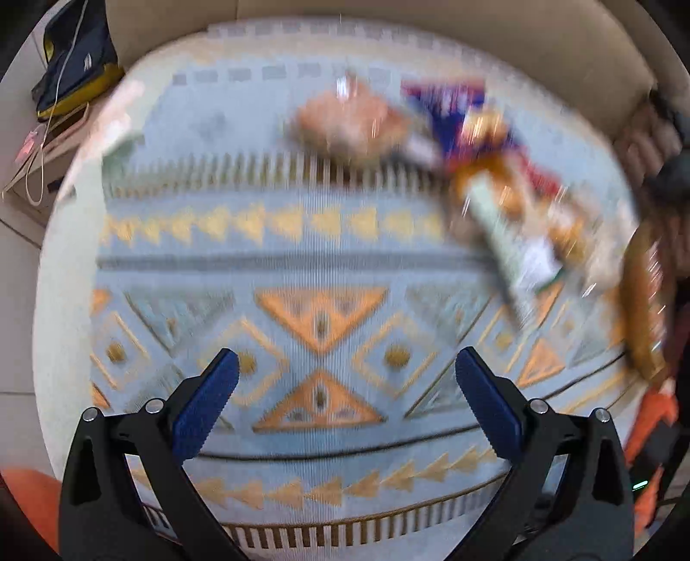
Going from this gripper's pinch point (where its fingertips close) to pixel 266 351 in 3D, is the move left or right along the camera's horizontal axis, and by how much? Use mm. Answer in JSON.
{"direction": "left", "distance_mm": 48}

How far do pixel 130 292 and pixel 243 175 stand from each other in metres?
0.118

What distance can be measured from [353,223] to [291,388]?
115 millimetres

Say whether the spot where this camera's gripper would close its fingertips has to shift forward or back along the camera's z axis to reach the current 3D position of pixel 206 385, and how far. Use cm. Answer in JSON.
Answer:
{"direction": "back", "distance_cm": 5.1}

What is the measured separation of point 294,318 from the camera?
0.159 meters

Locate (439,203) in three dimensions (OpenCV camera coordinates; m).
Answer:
(0.075, -0.059, 0.199)

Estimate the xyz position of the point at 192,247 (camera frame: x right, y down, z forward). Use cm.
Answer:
(-10.2, -2.0, 15.7)

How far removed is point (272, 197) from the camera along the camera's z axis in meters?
0.175

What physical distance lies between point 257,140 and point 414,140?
0.124 metres

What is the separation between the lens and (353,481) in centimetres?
13.9

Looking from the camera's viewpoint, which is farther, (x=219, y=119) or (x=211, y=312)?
(x=219, y=119)

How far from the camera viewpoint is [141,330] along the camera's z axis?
0.137m

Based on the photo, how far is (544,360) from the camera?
18.4 centimetres

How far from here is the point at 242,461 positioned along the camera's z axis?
0.129 m

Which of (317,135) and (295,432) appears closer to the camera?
(295,432)

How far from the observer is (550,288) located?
20.2 centimetres

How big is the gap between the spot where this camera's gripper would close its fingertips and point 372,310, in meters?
0.044

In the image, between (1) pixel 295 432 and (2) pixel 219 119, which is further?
(2) pixel 219 119

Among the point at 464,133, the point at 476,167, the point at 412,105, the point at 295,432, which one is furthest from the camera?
the point at 412,105

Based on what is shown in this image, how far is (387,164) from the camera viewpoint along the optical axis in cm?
20.1

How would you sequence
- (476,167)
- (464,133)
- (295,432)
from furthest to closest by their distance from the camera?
1. (476,167)
2. (464,133)
3. (295,432)

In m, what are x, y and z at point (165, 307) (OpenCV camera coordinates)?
(-0.118, 0.019, 0.145)

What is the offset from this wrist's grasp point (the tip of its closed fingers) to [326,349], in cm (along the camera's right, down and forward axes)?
(-1.1, 0.9, 2.8)

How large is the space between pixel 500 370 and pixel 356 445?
0.123 metres

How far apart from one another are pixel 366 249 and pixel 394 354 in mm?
72

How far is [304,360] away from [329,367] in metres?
0.016

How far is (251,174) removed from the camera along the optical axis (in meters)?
0.177
